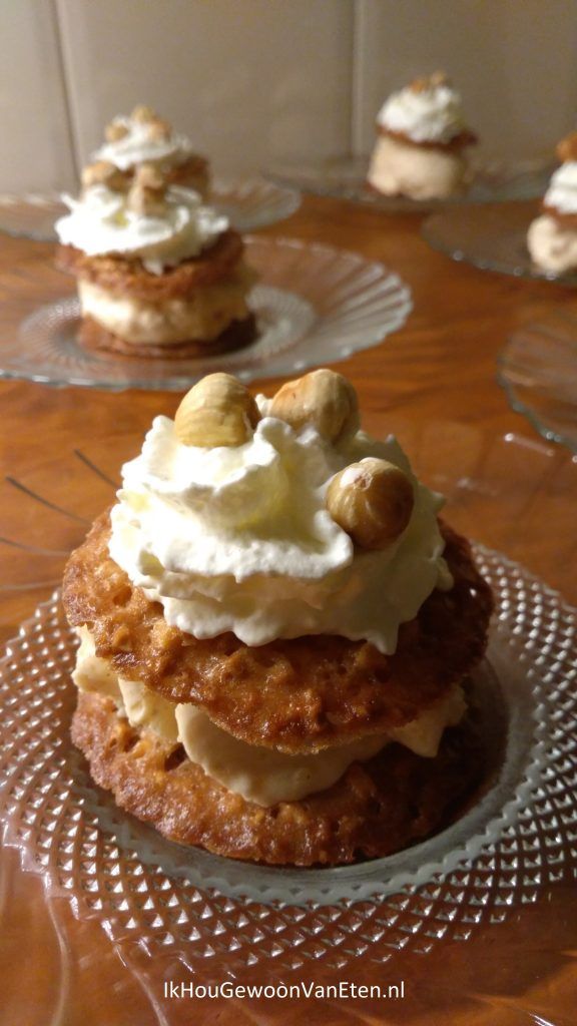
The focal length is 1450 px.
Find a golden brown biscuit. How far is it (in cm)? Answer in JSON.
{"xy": [281, 668], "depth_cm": 26.3}
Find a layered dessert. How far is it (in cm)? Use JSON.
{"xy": [277, 632], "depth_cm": 26.4}
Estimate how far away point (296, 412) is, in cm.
27.5
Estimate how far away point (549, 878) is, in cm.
26.7
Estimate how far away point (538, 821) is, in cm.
27.9
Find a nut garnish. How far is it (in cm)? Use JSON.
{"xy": [371, 502], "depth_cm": 25.9}
